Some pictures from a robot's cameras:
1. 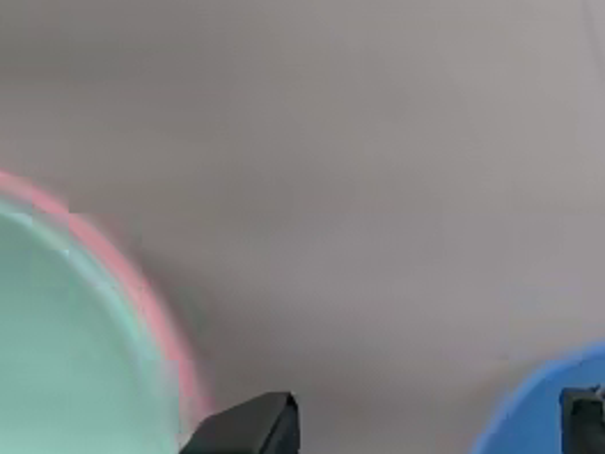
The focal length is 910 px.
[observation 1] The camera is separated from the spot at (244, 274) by 26.0 cm.
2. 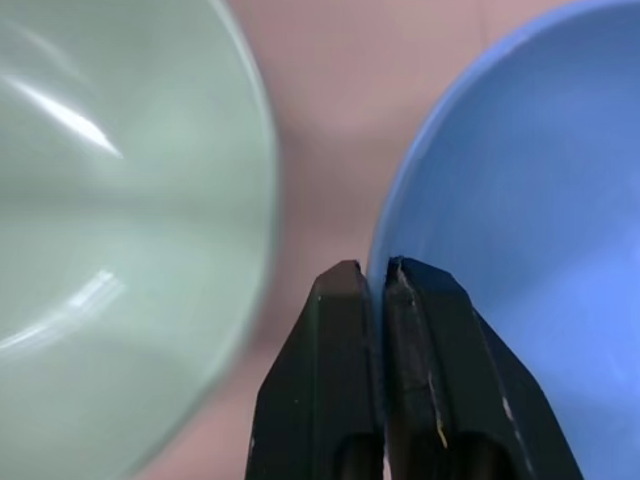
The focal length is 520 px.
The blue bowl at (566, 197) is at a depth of 12.7 cm.
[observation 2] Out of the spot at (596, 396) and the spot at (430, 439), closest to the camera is the spot at (430, 439).
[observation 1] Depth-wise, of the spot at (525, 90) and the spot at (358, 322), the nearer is the spot at (358, 322).
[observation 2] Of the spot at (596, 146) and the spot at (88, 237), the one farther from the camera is the spot at (88, 237).
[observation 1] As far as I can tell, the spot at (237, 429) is 8.3 cm from the camera.
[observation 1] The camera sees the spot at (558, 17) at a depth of 34.8 cm.
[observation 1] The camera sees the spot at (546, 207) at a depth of 30.8 cm.
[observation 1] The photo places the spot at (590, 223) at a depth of 31.1 cm.
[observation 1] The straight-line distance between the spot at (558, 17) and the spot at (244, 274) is 17.1 cm.
